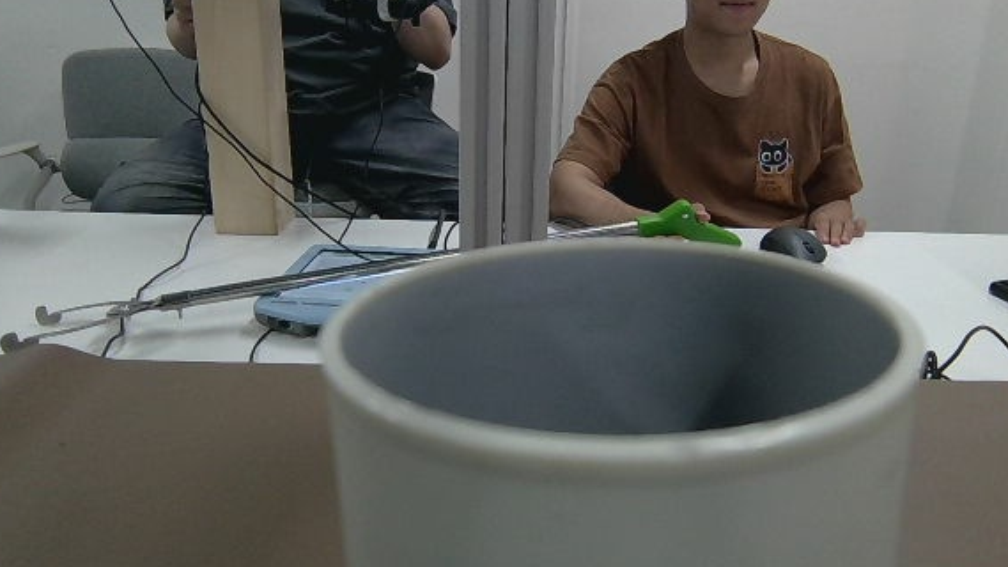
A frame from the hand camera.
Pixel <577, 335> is twenty-three centimetres above the table.
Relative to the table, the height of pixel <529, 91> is twenty-two centimetres.
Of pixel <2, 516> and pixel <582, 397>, pixel <582, 397> is higher.
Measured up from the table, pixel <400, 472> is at twenty-five centimetres.
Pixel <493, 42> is twenty-five centimetres above the table.
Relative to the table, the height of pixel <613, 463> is twenty-five centimetres.
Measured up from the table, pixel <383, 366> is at twenty-four centimetres.
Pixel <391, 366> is twenty-four centimetres above the table.
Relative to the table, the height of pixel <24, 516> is zero centimetres.
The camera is thirty centimetres above the table.
